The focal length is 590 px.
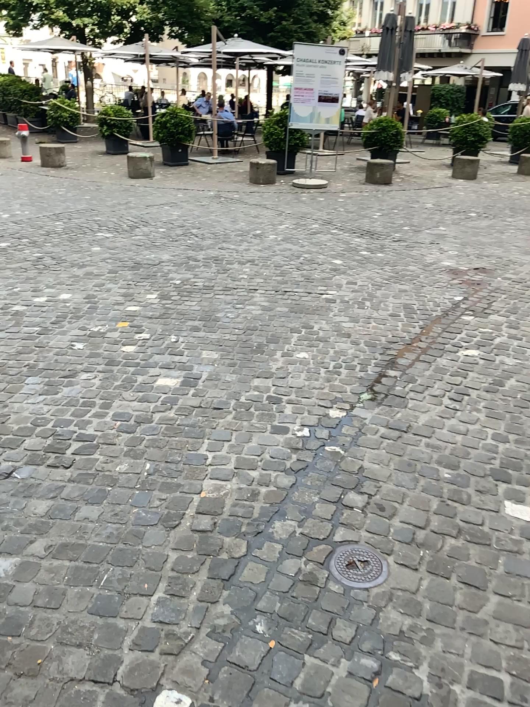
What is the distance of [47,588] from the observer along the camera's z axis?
74.2 inches

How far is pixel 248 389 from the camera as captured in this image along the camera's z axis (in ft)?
10.7

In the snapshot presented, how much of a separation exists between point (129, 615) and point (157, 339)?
7.59 ft

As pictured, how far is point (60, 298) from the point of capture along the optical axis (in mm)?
4684

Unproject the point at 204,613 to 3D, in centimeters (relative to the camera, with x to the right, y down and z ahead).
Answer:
(-18, 83, 182)

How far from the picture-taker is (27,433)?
2.81m

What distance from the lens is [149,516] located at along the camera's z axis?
2242 millimetres

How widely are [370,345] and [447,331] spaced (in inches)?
25.3

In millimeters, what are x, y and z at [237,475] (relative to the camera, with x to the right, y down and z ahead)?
(-114, 555, 2523)

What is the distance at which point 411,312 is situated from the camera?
4.48 meters

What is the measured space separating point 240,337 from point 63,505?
1.93 meters

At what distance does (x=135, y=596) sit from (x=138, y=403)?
1340mm

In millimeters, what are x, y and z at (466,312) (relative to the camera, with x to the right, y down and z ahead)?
(1545, -257, 4480)

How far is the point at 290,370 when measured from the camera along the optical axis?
352 cm

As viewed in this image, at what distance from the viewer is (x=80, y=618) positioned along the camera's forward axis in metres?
1.78

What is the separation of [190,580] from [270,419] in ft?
3.71

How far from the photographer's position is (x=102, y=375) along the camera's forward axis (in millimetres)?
3396
